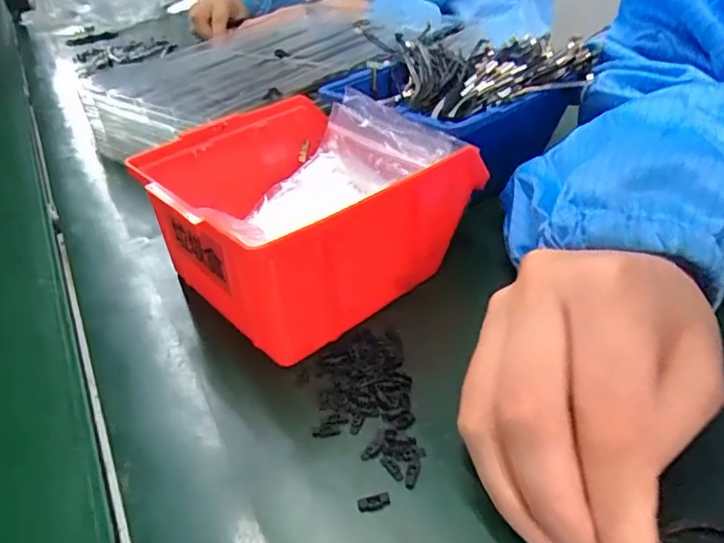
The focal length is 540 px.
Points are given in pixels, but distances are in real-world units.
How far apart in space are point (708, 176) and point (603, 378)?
11.3 cm

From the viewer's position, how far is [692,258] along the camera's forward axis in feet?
0.657

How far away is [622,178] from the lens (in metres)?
0.218

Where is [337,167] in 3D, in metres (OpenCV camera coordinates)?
(-0.015, -0.062, 0.321)

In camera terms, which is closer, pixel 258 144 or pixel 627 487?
pixel 627 487

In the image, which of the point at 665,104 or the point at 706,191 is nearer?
the point at 706,191

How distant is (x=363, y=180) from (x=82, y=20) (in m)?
0.735

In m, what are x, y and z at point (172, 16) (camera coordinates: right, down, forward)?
(-0.301, -0.404, 0.839)

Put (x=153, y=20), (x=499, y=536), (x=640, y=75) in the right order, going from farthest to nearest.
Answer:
(x=153, y=20), (x=640, y=75), (x=499, y=536)

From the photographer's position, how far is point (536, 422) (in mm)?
147

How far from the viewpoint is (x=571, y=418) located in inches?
5.73

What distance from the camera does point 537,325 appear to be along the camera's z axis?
0.530 feet

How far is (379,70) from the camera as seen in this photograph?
35.7 cm

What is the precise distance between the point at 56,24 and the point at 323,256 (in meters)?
0.824

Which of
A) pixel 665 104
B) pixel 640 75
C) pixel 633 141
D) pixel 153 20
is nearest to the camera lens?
pixel 633 141

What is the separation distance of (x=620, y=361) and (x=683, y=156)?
11.3 centimetres

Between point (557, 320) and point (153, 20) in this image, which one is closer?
point (557, 320)

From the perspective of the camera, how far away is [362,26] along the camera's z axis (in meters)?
0.495

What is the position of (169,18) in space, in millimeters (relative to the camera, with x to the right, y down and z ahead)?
(-304, -398, 832)

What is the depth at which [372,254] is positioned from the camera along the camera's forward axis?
0.226 meters

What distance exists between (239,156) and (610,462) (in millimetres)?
240

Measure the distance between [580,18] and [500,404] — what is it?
162.5 centimetres

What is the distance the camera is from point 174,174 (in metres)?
0.284
